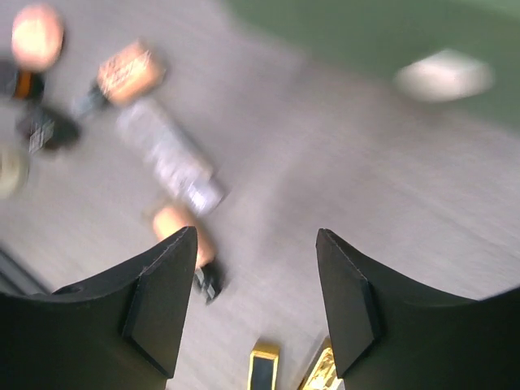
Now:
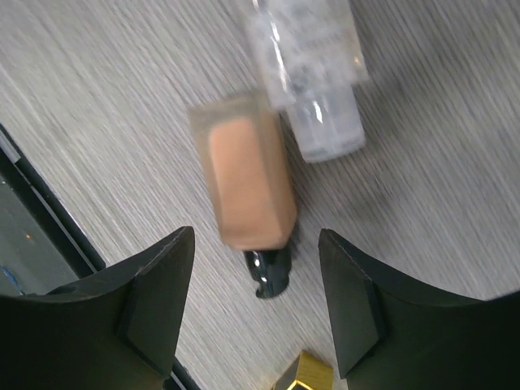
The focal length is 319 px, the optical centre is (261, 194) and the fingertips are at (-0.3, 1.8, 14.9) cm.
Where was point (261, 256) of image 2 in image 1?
[201, 270]
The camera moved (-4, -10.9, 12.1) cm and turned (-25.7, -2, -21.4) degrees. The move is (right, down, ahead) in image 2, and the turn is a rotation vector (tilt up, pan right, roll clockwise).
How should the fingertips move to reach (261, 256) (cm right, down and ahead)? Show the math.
In image 1: (201, 270)
Lens distortion: small
Corrected for the turn = (201, 270) rotated by (25.7, 2, 21.4) degrees = (215, 102)
Shift in y = 102 - 256 = -154 px
Pixels from centre = 102 - 194 = -92 px
Depth = (focal length · move down - pixels from centre · move ahead) / shift = (319 · (-10.9) - (-92) · 12.1) / (-154) = (-3477.1 - (-1113.2)) / (-154) = -2363.9 / (-154) = 15.4 cm
Right of the camera = (x - centre x) · depth / focal length = (261 - 261) · 15.4 / 319 = 0.0 cm
Down from the camera = (y - centre y) · depth / focal length = (256 - 194) · 15.4 / 319 = 3.0 cm
Offset = (right, down, depth) - fingertips = (0.0, 3.0, 15.4) - (-0.3, 1.8, 14.9) = (0.3, 1.2, 0.5) cm
Between the fingers? maybe
